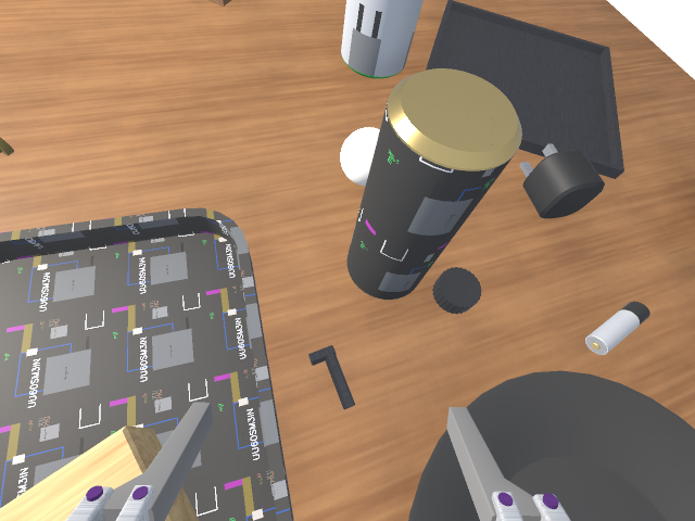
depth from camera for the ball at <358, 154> 9.7 in
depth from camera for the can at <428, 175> 5.1 in
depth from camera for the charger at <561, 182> 10.1 in
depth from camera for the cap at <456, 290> 9.2 in
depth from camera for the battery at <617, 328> 9.2 in
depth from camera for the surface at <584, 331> 9.7 in
